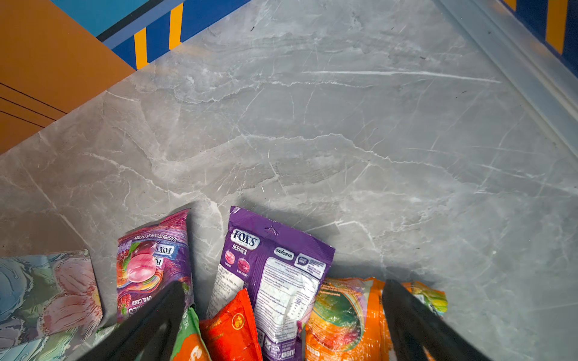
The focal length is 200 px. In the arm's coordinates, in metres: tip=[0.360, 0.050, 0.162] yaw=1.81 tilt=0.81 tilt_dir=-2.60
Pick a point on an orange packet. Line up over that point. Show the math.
Orange packet: at (229, 331)
Where the gripper would land: (315, 264)
Gap right in the picture ~ -0.083 m
Gap up in the picture ~ -0.056 m
Picture right, in the arm's axes = (cos(yaw), sin(yaw)) = (cos(1.81), sin(1.81)) = (-0.237, 0.972)
Picture up, in the arm's axes = (-sin(yaw), cos(yaw)) = (-0.972, -0.237)
Move = gap right * picture right + gap up * picture up = -0.083 * (-0.237, 0.972) + (-0.056) * (-0.972, -0.237) = (0.074, -0.067) m
Goal = tip + move = (0.360, 0.050) + (0.074, -0.067) = (0.434, -0.017) m
Distance to move = sqrt(0.074**2 + (-0.067)**2) = 0.100 m
Lined up already (within 0.02 m)? 0.100 >= 0.02, so no
